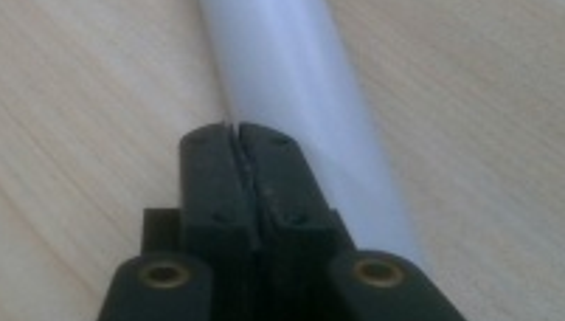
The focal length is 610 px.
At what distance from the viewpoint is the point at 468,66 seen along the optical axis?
0.476 ft

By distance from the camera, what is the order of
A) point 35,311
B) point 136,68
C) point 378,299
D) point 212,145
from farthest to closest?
1. point 136,68
2. point 35,311
3. point 212,145
4. point 378,299

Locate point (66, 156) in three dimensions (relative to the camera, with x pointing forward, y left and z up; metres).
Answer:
(0.131, 0.049, 0.001)

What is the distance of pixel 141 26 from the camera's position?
0.144 meters

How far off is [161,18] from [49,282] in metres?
0.067

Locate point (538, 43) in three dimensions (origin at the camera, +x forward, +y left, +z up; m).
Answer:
(0.148, -0.056, 0.027)

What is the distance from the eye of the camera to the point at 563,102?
5.64 inches

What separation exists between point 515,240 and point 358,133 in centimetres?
4.4

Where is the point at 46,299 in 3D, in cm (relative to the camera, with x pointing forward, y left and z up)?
(12.1, 4.8, -2.9)

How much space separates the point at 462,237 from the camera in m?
0.131

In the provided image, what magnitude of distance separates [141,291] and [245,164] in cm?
3.4

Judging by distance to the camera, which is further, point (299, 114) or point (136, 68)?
point (136, 68)

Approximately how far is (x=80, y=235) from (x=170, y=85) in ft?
0.130

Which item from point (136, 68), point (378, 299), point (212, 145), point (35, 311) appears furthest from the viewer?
point (136, 68)

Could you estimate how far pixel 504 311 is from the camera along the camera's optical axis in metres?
0.127

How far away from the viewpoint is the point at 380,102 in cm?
14.1

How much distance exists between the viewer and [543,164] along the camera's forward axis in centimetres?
13.8

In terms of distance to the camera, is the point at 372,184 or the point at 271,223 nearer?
the point at 271,223

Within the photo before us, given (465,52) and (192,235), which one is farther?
(465,52)

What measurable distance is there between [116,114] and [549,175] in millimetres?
93

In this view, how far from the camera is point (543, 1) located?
0.500ft

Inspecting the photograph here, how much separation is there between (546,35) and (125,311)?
123mm

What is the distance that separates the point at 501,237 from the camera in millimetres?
132
